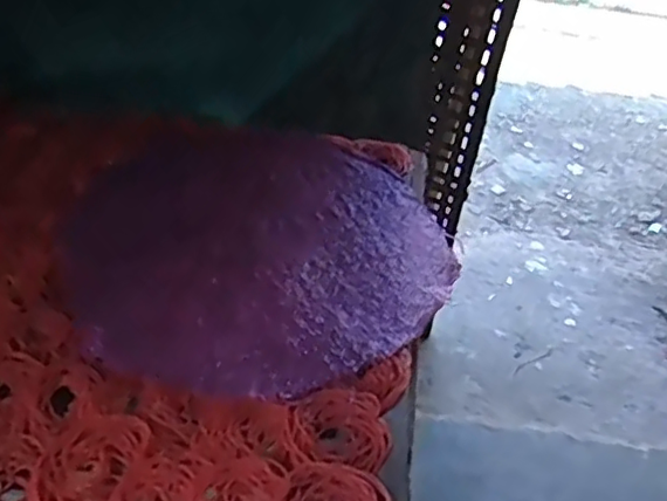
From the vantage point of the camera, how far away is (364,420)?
49.2cm

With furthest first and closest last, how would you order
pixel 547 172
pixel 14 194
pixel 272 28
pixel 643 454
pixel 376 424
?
pixel 547 172 → pixel 643 454 → pixel 272 28 → pixel 14 194 → pixel 376 424

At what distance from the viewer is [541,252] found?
6.775 feet

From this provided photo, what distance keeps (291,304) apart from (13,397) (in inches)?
8.41

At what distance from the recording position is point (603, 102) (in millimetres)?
2469

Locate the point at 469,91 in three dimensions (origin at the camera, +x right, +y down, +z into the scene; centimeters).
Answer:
(22.2, -25.9, 114.3)

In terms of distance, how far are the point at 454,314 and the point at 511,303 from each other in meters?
0.174

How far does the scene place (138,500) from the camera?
442 mm

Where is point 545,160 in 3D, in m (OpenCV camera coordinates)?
(0.709, -0.299, 2.341)

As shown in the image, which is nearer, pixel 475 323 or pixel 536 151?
pixel 475 323

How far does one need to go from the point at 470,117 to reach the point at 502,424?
76.9cm

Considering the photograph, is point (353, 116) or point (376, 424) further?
point (353, 116)

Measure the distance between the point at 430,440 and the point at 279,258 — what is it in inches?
42.33

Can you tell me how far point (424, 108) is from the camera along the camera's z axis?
1.233m

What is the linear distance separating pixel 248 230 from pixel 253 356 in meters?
0.141

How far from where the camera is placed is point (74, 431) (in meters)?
0.471

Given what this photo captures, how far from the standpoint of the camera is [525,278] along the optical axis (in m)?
1.932

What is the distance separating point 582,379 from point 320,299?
1300mm

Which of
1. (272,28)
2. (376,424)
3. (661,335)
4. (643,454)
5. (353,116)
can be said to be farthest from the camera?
(661,335)

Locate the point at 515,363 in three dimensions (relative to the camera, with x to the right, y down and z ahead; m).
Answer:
(0.446, 0.277, 1.718)

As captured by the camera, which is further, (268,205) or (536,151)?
(536,151)

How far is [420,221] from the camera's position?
670 millimetres

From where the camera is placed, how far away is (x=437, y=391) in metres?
1.651
